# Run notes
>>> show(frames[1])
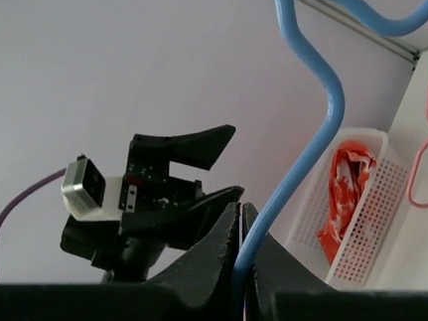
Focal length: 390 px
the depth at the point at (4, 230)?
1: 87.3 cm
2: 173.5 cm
1

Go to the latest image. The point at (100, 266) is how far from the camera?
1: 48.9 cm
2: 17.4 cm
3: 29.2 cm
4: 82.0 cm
1

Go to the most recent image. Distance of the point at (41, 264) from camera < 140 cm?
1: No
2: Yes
2

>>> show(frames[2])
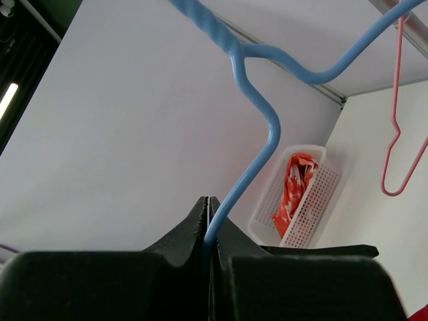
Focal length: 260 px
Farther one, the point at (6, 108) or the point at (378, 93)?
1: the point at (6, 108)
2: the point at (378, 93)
1

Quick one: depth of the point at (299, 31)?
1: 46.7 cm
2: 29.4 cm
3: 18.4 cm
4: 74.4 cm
4

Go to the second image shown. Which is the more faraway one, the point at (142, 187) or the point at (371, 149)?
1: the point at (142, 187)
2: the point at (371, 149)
1

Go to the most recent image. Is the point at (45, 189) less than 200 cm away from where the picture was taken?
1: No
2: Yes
2

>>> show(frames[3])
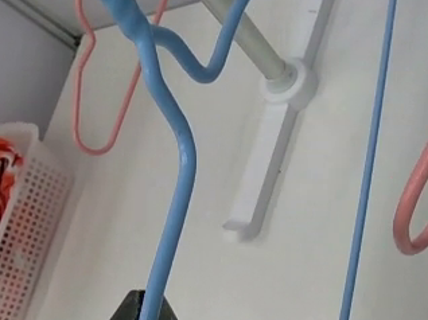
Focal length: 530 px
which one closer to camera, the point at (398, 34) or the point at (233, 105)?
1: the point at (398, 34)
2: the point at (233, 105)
1

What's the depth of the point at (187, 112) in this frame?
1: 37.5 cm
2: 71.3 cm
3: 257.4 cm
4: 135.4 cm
2

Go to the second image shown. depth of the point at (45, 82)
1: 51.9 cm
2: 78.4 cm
2

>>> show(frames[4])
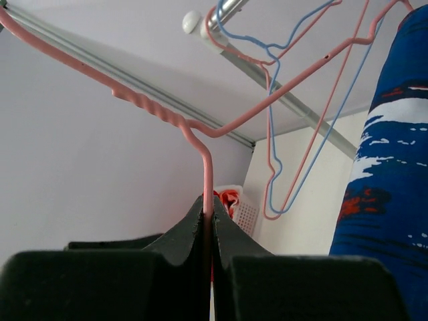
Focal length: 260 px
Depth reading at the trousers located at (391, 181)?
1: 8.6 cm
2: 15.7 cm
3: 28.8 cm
2

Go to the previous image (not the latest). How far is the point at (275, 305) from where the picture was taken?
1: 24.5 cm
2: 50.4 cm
2

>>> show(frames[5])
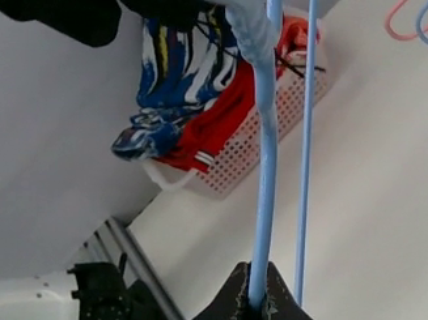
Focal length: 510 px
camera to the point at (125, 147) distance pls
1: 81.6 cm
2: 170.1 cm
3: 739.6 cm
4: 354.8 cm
1

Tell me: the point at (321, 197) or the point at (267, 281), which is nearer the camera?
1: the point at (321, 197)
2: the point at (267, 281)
2

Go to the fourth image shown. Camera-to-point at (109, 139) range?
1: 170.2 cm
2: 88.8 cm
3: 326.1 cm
2

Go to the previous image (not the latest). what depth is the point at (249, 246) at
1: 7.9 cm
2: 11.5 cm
1

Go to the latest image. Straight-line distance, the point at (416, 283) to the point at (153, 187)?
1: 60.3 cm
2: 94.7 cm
1

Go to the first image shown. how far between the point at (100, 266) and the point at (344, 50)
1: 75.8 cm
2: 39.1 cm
1

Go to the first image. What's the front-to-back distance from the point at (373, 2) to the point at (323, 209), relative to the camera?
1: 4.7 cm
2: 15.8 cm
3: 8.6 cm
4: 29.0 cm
2

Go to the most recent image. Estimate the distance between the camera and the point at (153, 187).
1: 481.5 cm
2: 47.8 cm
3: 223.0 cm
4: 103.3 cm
4

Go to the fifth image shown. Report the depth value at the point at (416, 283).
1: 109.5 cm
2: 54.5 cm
2

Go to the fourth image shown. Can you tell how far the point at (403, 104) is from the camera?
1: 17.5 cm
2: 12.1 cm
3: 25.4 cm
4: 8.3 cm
1

